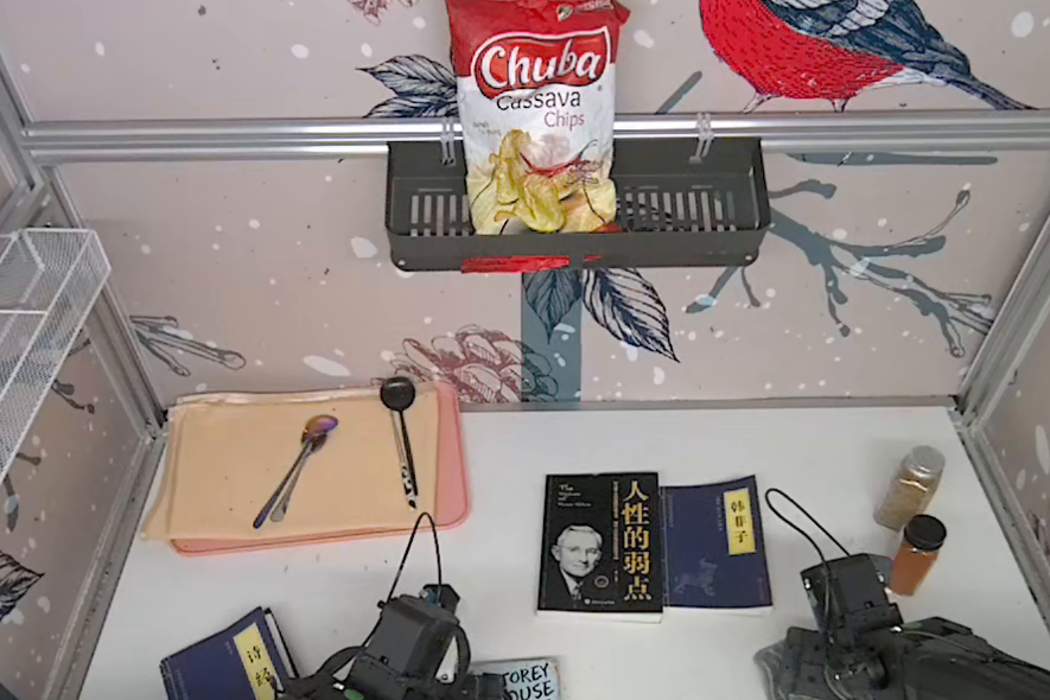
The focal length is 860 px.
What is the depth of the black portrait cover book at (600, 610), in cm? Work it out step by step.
Edges: (539, 609), (661, 610)
Physical span ≈ 14.3 cm
Span in pixels = √((661 - 539)² + (610 - 609)²) = 122 px
Depth = focal length × physical span / span in pixels = 860 × 14.3 / 122 = 100.8 cm
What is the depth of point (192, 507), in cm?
111.5
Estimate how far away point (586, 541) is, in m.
1.069
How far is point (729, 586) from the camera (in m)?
1.029
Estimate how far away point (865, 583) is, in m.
0.756
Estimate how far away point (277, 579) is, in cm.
106.5
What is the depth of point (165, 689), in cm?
93.0
